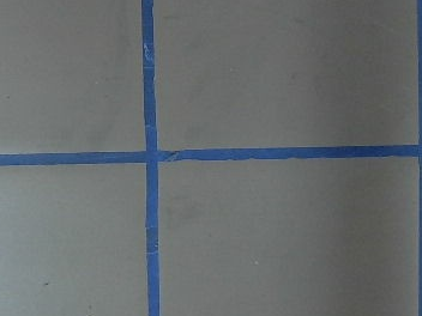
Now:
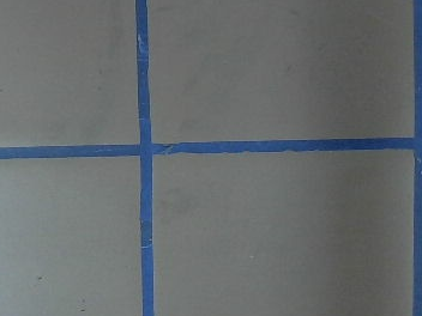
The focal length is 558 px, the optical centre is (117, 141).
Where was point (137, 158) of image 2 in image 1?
[143, 165]
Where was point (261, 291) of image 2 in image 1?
[267, 298]
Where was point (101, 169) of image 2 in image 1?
[107, 176]
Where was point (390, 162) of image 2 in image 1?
[395, 169]
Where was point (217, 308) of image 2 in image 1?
[223, 314]
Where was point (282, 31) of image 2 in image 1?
[287, 39]
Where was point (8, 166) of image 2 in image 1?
[16, 173]
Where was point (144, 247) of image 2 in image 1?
[150, 253]
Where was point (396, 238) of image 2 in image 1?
[401, 245]
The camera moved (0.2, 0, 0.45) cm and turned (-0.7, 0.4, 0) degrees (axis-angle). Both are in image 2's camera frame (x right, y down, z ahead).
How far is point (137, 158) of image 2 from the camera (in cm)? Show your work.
Same point in image 1: (143, 165)
Lens distortion: small
Without the rotation = (143, 165) rotated by (0.7, -0.4, 0) degrees = (139, 158)
Parallax in x = 139 - 137 = 2 px, too small to triangulate
Estimated depth ≈ 48.3 cm
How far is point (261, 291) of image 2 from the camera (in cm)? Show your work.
Same point in image 1: (267, 298)
Lens distortion: small
Without the rotation = (267, 298) rotated by (0.7, -0.4, 0) degrees = (262, 290)
Parallax in x = 262 - 261 = 1 px, too small to triangulate
Estimated depth ≈ 49.0 cm
